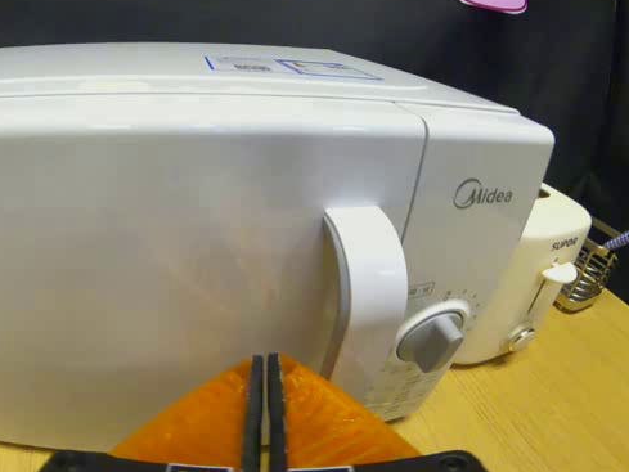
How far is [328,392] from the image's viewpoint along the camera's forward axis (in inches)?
4.57

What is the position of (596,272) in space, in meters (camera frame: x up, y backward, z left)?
(-0.058, -0.387, -0.319)

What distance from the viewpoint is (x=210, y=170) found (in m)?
0.107

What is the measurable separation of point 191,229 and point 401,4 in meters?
0.583

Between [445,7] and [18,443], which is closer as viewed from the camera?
[18,443]

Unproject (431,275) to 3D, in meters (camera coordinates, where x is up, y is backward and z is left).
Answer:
(-0.019, -0.161, -0.047)

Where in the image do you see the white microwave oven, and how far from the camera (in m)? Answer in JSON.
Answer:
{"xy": [76, 254], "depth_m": 0.108}

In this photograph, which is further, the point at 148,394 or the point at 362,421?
the point at 148,394

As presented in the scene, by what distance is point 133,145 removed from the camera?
9.6cm

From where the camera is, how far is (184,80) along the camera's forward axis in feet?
0.402

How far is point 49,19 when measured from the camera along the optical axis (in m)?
0.361

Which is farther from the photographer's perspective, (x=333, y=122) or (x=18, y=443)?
(x=18, y=443)

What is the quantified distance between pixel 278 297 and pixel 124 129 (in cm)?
8.1

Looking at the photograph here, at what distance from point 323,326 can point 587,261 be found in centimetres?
37.2

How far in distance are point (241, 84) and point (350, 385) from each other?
4.92 inches

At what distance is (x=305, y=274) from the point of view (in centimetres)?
13.8

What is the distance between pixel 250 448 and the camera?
87 millimetres

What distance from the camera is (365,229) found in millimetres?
125
